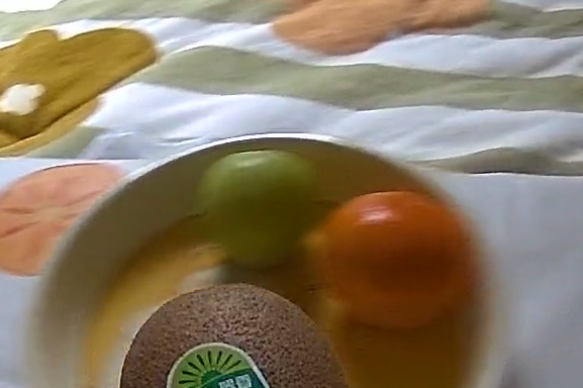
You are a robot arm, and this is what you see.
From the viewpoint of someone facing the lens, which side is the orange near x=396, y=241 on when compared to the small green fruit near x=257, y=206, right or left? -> left
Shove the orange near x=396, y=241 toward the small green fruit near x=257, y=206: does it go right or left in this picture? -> left
